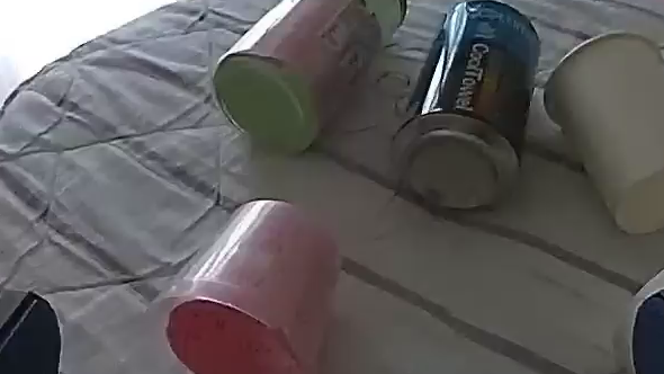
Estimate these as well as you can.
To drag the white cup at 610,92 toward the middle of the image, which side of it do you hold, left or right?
Left
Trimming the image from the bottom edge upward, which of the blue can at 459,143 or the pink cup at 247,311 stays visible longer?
The blue can
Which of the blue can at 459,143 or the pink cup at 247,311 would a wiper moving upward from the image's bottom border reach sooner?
The pink cup
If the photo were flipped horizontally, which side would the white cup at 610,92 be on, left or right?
Left
